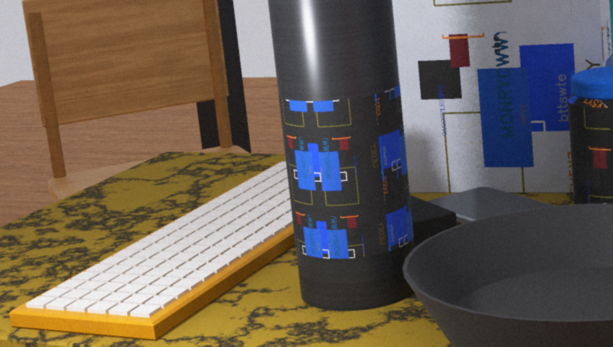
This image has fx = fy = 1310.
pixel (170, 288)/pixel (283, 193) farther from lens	pixel (283, 193)
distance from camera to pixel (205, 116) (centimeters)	390.8
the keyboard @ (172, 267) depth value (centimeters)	103.0
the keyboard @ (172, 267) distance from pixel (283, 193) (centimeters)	20.9
